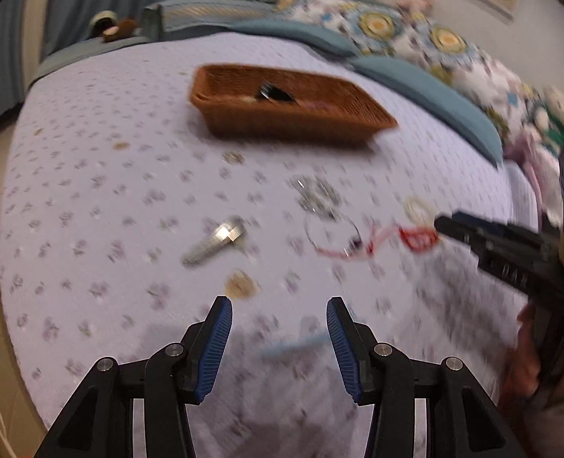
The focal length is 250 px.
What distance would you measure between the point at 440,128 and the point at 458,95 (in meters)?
0.198

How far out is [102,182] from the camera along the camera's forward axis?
0.627 ft

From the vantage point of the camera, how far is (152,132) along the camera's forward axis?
10.26 inches

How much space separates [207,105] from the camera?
23.4 cm

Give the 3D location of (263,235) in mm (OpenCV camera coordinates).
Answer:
(-15, 5, 197)

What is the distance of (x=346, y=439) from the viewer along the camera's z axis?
0.104m

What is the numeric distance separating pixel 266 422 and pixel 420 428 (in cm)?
11.2

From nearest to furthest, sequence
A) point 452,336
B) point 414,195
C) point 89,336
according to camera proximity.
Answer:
point 89,336 < point 452,336 < point 414,195

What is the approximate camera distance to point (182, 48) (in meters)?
0.624

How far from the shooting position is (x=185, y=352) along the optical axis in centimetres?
7.2

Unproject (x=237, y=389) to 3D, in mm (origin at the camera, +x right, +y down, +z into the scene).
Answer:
(-25, 91, 117)

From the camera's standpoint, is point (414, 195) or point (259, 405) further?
point (414, 195)

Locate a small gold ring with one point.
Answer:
(240,285)

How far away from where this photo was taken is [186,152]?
0.808 feet

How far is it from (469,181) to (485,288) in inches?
11.37

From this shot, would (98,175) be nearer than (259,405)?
No

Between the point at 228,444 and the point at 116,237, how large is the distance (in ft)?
0.534

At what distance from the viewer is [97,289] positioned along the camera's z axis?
130mm
